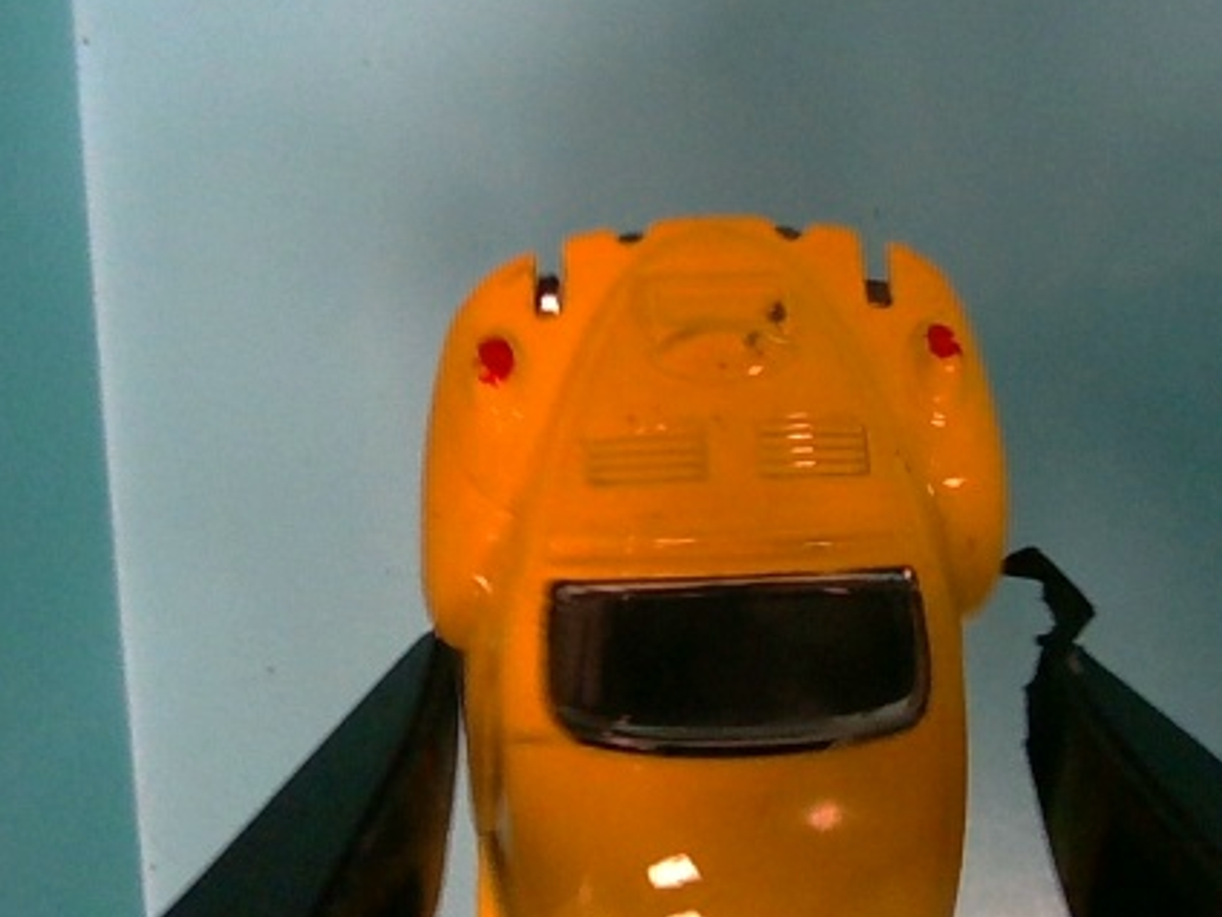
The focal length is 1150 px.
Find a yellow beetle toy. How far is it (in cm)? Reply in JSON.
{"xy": [710, 641], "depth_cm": 7.9}
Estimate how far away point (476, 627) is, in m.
0.086
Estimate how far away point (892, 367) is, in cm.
8.6
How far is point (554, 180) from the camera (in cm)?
18.1
